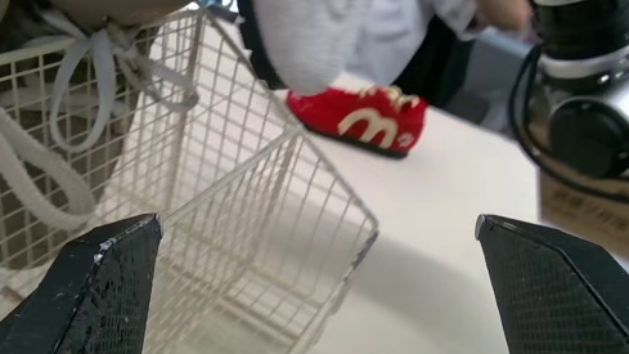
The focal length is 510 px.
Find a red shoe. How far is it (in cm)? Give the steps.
Position in the image: (381, 120)
Edge pixels: (346, 141), (362, 91)
Size in pixels = √((362 − 346)² + (141 − 91)²) = 52 px
Real size ≈ 6.0 cm
Depth = focal length × real size ÷ size in pixels = 510 × 6.0 ÷ 52 = 58.8 cm
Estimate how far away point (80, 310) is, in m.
0.063
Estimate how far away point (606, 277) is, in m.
0.068
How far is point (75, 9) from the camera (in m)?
0.180
